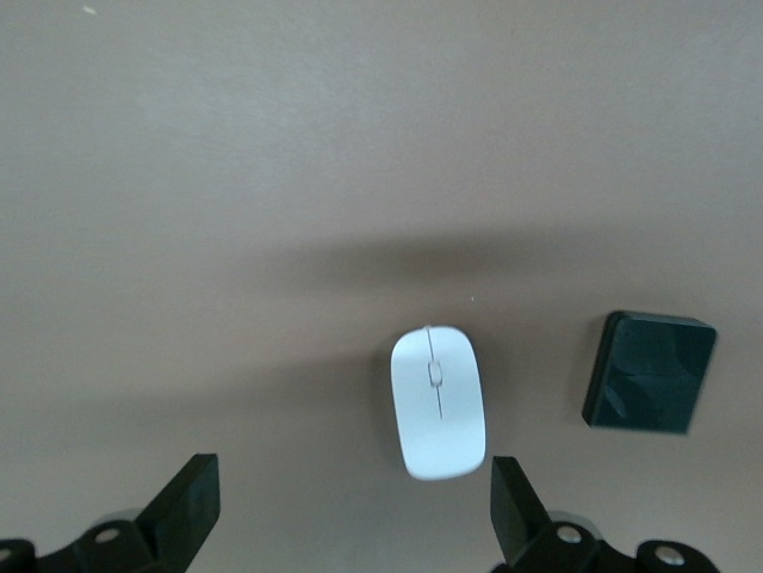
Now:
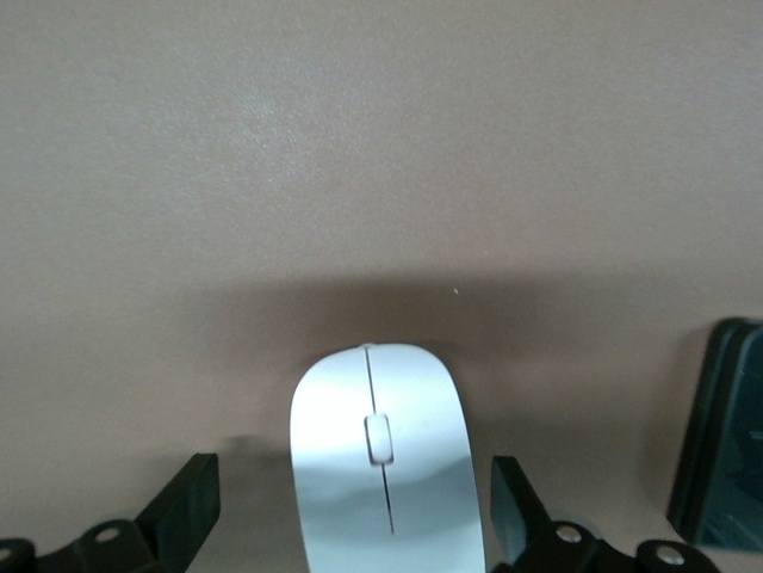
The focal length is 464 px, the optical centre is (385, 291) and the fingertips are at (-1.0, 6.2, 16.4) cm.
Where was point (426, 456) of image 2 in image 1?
[456, 379]
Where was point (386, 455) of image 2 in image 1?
[438, 380]
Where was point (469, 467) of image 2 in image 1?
[478, 388]
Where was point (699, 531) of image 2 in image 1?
[594, 414]
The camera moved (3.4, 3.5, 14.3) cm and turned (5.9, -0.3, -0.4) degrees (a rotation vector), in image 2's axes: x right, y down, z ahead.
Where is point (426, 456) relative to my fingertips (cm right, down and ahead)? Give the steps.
Match in image 1: (456, 379)
Lens distortion: small
Corrected for the turn = (456, 379) rotated by (-5.9, 0.3, 0.4) degrees = (460, 430)
Shift in x = 460 - 426 = 34 px
Pixels from centre = 460 - 385 = 75 px
Depth = (focal length · move right - pixels from centre · move ahead) / shift = (464 · 3.4 - 75 · 14.3) / 34 = (1577.6 - 1072.5) / 34 = 505.1 / 34 = 14.9 cm
Right of the camera = (x - centre x) · depth / focal length = (426 - 385) · 14.9 / 464 = 1.3 cm
Down from the camera = (y - centre y) · depth / focal length = (456 - 291) · 14.9 / 464 = 5.3 cm
From the fingertips = (right, down, depth) - fingertips = (1.3, 5.3, 14.9) - (-1.0, 6.2, 16.4) = (2.3, -0.9, -1.5) cm
Is that point where the fingertips would close? maybe
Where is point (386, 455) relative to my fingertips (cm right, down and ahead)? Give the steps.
Match in image 1: (438, 380)
Lens distortion: small
Corrected for the turn = (438, 380) rotated by (-5.9, 0.3, 0.4) degrees = (441, 431)
Shift in x = 441 - 386 = 55 px
Pixels from centre = 441 - 385 = 56 px
Depth = (focal length · move right - pixels from centre · move ahead) / shift = (464 · 3.4 - 56 · 14.3) / 55 = (1577.6 - 800.8) / 55 = 776.8 / 55 = 14.1 cm
Right of the camera = (x - centre x) · depth / focal length = (386 - 385) · 14.1 / 464 = 0.0 cm
Down from the camera = (y - centre y) · depth / focal length = (455 - 291) · 14.1 / 464 = 5.0 cm
From the fingertips = (right, down, depth) - fingertips = (0.0, 5.0, 14.1) - (-1.0, 6.2, 16.4) = (1.0, -1.2, -2.3) cm
Is that point where the fingertips would close? maybe
